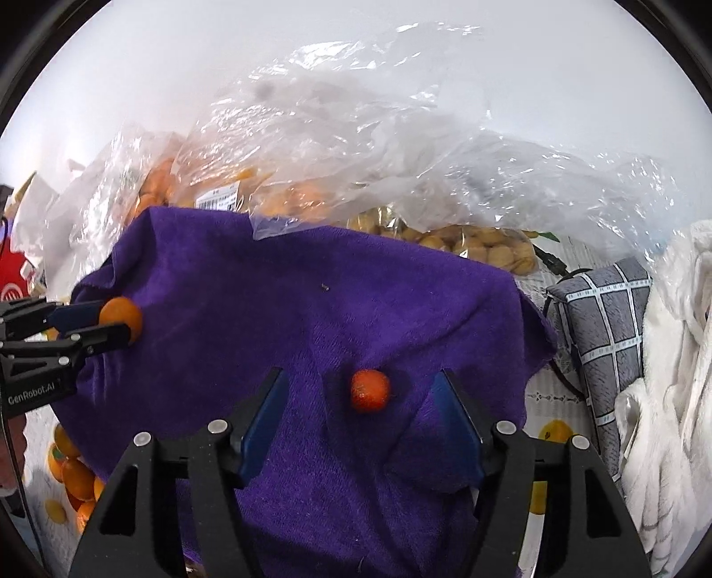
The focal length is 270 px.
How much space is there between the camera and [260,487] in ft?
0.376

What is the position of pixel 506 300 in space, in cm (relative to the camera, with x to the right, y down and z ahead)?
(8.6, -0.1, 14.7)

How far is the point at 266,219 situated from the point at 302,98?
11.2 cm

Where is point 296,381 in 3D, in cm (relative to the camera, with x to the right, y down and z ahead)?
(-3.7, 4.6, 14.9)

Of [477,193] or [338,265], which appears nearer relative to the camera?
[477,193]

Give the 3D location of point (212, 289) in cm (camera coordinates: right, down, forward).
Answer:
(-11.1, -0.9, 18.3)

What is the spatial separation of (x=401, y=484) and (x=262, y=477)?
73mm

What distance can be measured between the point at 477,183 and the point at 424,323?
85 mm

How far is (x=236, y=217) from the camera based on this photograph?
0.182 meters

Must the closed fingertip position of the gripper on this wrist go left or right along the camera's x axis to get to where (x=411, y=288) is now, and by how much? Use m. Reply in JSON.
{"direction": "right", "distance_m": 0.029}

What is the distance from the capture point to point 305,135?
183 mm

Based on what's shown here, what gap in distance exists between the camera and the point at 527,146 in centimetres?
11.9

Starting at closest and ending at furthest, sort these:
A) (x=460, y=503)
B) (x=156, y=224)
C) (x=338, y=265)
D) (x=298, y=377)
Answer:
(x=460, y=503)
(x=298, y=377)
(x=338, y=265)
(x=156, y=224)

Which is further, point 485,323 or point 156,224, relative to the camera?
point 156,224

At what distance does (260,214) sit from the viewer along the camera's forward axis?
16.8 centimetres

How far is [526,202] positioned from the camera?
0.407 ft

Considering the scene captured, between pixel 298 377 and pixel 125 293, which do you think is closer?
pixel 298 377

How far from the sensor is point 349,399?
0.139 metres

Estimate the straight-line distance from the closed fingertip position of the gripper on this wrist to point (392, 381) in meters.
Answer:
0.026

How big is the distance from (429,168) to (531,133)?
99 millimetres

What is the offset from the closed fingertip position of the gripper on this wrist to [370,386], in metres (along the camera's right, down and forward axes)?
(0.003, 0.005, 0.001)

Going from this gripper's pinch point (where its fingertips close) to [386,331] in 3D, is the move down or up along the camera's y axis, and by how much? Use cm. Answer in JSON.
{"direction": "up", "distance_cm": 1.9}

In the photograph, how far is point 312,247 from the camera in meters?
0.175

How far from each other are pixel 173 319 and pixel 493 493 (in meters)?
0.212

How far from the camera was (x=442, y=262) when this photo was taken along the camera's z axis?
0.520 ft

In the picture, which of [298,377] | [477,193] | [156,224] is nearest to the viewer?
[477,193]

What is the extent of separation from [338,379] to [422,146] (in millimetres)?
156
